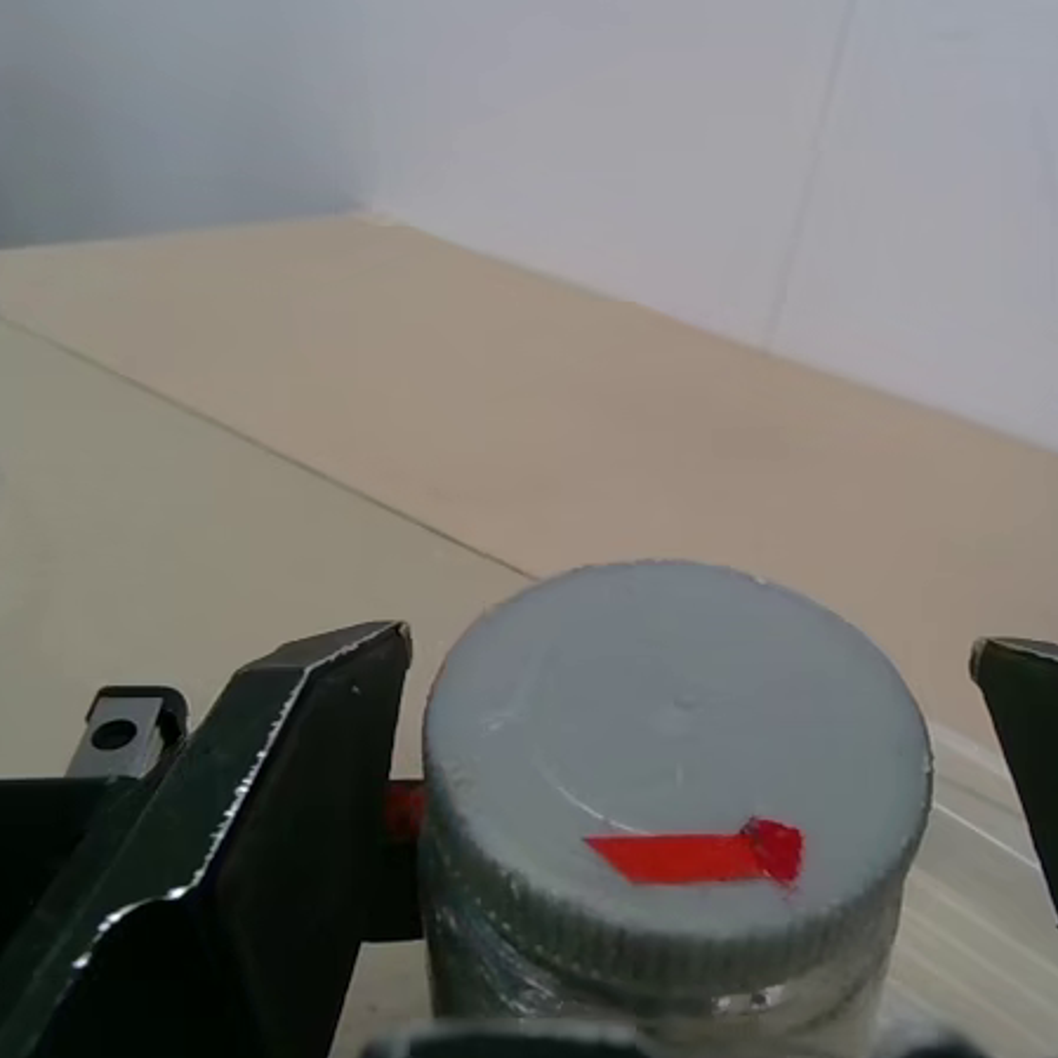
Question: For a 0.08 m opening, is the lid seen at (670,734) narrow enough?
Answer: Yes.

Question: I want to know how far the lid seen at (670,734) is from the camera. No need to be exact.
Answer: 0.07 m.

